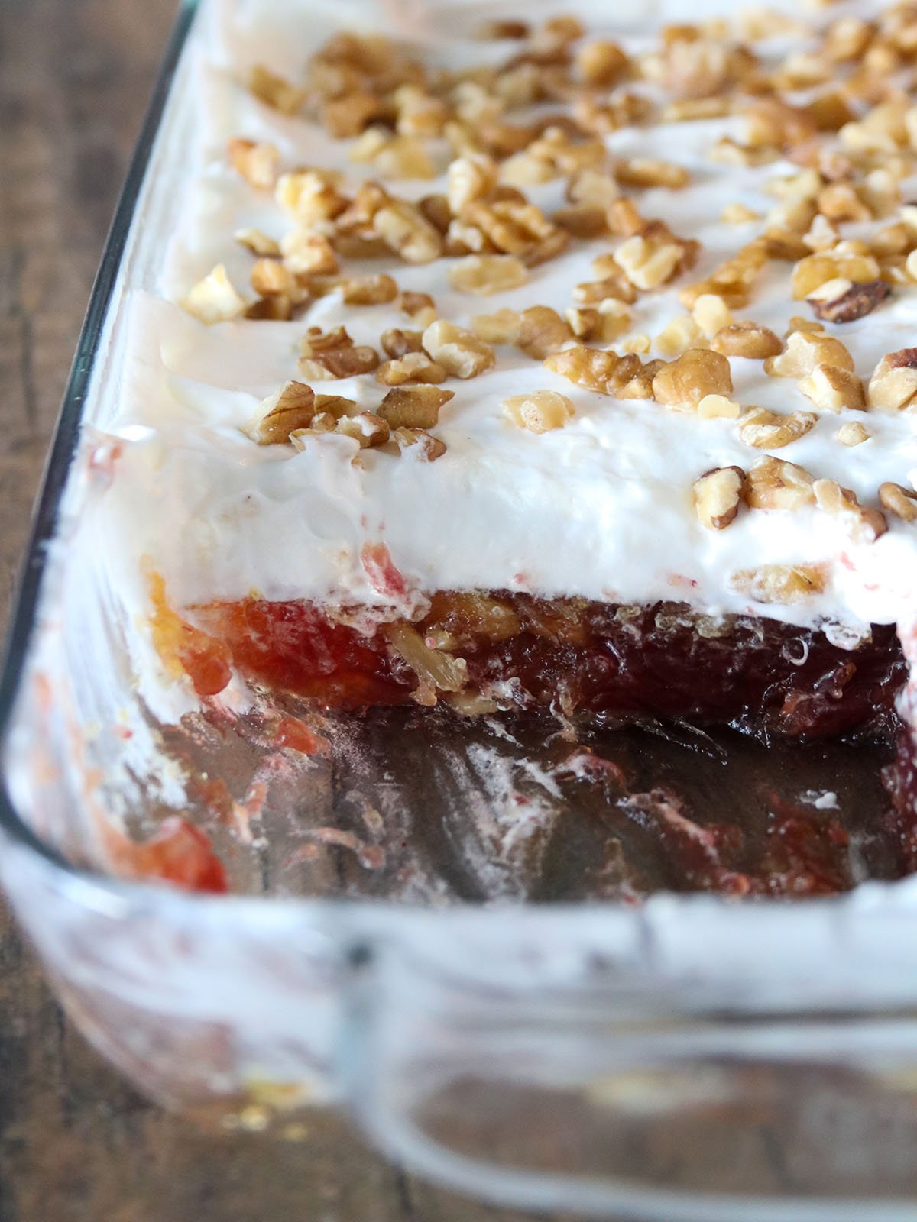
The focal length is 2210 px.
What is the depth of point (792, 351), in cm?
29.3
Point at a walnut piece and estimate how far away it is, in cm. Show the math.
Pixel: (780, 582)
Opposite edges: (731, 583), (827, 582)
Size in the image = √((827 - 731)² + (583 - 582)²) = 96 px
Physical size ≈ 1.2 cm
Distance from the camera = focal length × physical size / size in the image = 2210 × 1.2 / 96 = 27.6 cm
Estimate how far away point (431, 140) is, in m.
0.35
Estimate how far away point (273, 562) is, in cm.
28.3
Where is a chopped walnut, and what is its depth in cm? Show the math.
Pixel: (808, 356)
Opposite edges: (764, 363), (847, 348)
Size in the image = √((847 - 764)² + (363 - 348)²) = 84 px
Physical size ≈ 1.1 cm
Distance from the camera = focal length × physical size / size in the image = 2210 × 1.1 / 84 = 28.9 cm
